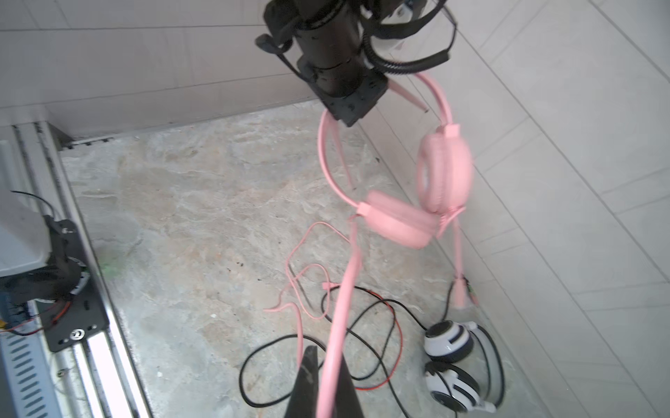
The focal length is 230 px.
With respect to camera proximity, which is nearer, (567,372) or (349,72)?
(349,72)

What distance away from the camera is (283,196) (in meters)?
0.585

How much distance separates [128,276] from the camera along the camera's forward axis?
426 millimetres

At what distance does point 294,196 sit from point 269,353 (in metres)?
0.329

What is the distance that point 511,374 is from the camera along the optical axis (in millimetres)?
608

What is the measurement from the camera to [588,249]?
447mm

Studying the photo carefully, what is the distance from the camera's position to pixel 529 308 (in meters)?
0.571

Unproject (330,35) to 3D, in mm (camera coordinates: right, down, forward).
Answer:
(6, -141, 187)

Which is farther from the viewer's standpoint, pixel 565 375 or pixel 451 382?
pixel 565 375

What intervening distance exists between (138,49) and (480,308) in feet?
3.260

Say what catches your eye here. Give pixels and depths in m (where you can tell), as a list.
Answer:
- striped headset (449, 344): 0.482 m
- pink cable (344, 289)
- pink headset (399, 220): 0.298 m
- table (199, 202): 0.514 m

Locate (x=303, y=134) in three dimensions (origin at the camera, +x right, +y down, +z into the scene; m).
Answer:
(-0.057, -0.243, 0.679)

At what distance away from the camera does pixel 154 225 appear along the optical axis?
47.1 centimetres

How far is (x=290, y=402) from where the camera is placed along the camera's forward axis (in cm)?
6.6

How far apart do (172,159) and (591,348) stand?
986 mm

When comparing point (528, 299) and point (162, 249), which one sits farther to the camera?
point (528, 299)

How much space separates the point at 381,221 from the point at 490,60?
0.425 meters

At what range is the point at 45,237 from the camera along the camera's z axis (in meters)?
0.284
